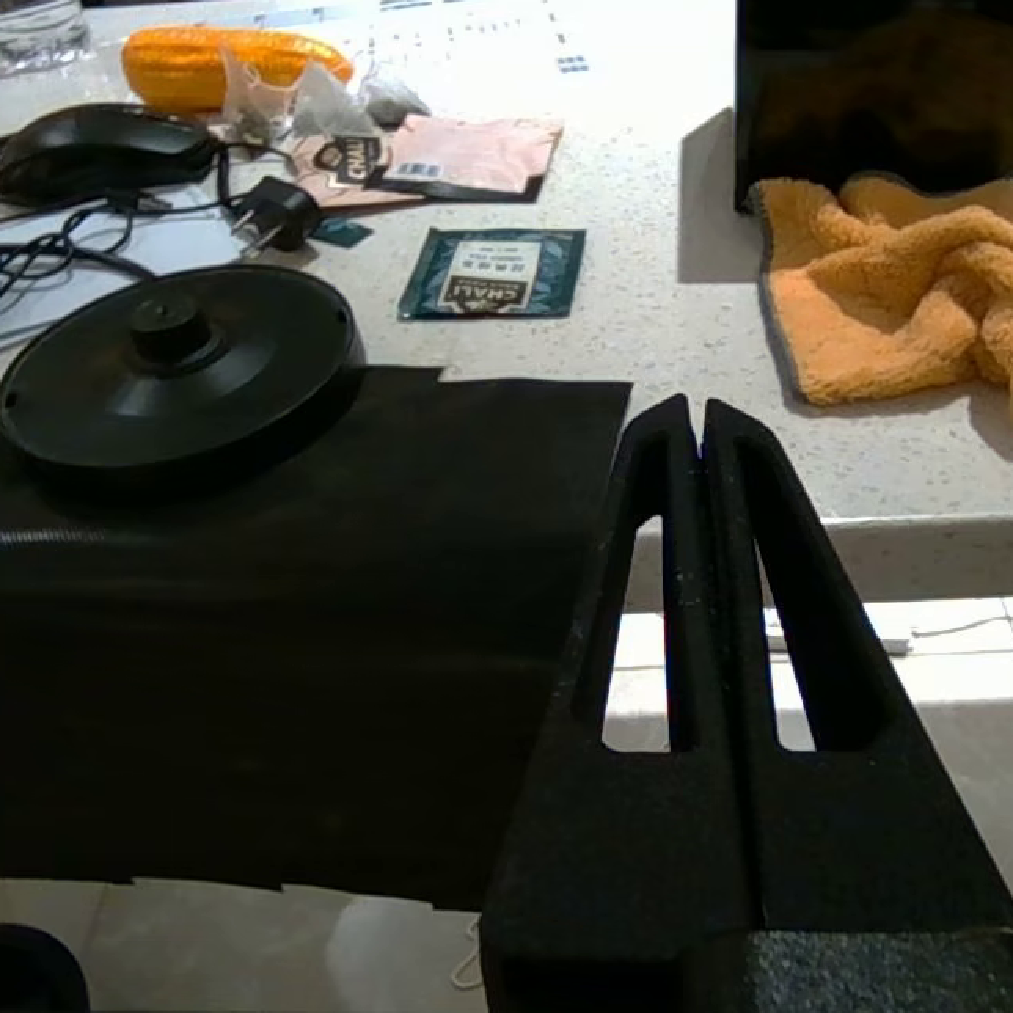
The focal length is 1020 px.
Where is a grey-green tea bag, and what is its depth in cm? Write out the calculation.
Position in the image: (492, 269)
Endpoints: (413, 274), (577, 274)
Size in the image = 577 - 413 = 164 px
Physical size ≈ 7.2 cm
Distance from the camera = focal length * physical size / size in the image = 1020 * 7.2 / 164 = 44.8 cm
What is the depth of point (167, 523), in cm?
33.5
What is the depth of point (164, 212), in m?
0.51
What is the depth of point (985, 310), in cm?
36.2
